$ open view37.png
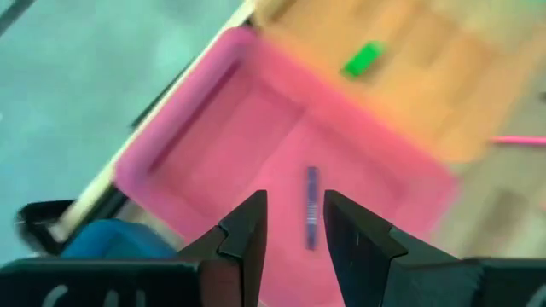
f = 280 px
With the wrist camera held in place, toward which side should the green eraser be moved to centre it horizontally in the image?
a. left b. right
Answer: a
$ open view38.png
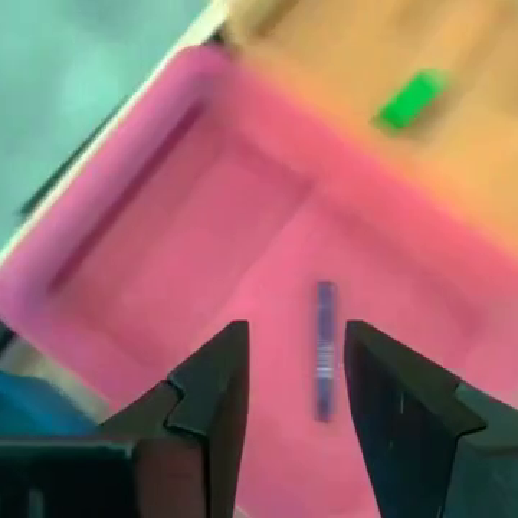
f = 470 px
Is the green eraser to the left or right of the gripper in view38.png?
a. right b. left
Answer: a
